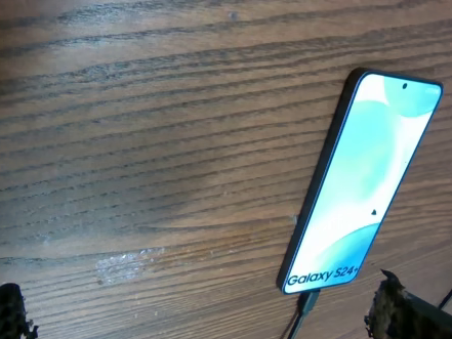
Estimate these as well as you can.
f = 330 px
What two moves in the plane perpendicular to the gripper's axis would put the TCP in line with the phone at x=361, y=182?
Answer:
112mm right; 20mm down
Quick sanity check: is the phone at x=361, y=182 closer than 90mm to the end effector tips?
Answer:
No
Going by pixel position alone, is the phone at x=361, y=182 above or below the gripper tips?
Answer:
Above
